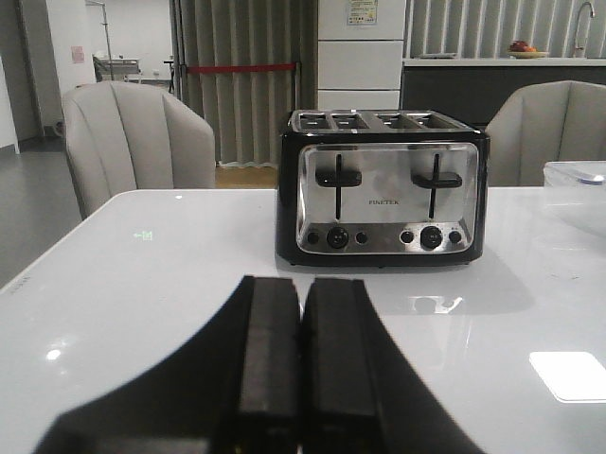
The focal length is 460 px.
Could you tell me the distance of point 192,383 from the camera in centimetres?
7.2

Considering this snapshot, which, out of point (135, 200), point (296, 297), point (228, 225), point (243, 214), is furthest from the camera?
point (135, 200)

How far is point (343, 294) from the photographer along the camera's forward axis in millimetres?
107

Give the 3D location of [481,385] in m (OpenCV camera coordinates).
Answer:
(0.148, 0.149, 0.390)

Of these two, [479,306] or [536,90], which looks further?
[536,90]

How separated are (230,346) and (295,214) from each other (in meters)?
0.480

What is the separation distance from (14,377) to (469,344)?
0.405m

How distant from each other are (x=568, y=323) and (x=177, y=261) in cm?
46.2

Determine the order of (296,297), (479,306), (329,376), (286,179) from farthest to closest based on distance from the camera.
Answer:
(286,179), (479,306), (296,297), (329,376)

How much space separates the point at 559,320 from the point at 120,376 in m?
0.429

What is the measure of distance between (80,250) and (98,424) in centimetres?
66.0

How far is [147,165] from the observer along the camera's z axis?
5.031ft

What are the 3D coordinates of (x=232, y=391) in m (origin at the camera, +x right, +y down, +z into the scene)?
(-0.011, 0.029, 0.072)

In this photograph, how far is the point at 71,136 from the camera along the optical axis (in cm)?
131.4

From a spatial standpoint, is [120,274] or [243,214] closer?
[120,274]

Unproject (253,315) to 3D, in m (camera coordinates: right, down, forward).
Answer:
(-0.011, 0.023, 0.097)

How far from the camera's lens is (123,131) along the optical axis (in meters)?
1.482

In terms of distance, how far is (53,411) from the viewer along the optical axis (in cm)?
36.2

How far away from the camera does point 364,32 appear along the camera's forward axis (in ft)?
10.473

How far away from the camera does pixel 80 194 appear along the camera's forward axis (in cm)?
133.3

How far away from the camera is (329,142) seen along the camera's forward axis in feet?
1.773

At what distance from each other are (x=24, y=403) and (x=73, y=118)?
1.134 meters

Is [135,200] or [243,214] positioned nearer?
[243,214]
